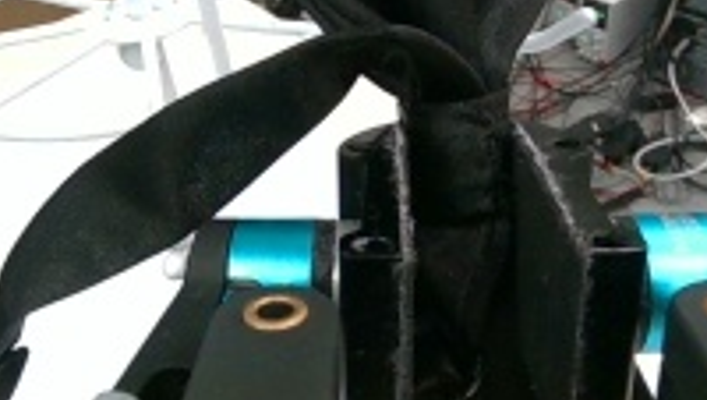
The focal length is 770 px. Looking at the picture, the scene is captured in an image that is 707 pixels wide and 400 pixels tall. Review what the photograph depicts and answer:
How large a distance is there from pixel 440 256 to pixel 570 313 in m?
0.024

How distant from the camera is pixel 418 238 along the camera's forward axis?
10.0cm

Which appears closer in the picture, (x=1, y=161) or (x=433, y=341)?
(x=433, y=341)

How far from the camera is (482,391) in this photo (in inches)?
3.81

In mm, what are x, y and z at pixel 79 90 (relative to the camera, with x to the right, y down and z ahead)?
(-195, -79, 551)

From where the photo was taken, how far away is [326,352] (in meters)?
0.063

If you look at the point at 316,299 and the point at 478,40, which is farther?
the point at 478,40

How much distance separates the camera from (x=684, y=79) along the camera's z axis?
58.94 inches

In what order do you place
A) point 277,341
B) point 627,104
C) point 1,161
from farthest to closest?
point 627,104
point 1,161
point 277,341

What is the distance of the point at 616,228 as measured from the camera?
0.256 feet

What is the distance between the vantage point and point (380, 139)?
0.301 ft

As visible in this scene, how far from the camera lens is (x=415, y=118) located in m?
0.097

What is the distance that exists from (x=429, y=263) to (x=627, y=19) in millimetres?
1602

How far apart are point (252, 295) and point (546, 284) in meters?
0.034

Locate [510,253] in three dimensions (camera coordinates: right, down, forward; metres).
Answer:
(0.020, 0.007, 0.099)

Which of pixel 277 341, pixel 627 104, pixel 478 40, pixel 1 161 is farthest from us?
pixel 627 104

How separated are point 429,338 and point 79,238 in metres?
0.046

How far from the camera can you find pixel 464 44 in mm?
92

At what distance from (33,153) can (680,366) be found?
1.612 ft

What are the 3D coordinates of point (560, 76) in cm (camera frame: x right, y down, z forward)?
(44.2, -26.5, 161.5)

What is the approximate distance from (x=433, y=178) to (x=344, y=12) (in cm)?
2.4

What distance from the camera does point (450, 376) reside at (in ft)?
0.317

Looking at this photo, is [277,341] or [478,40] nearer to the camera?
[277,341]
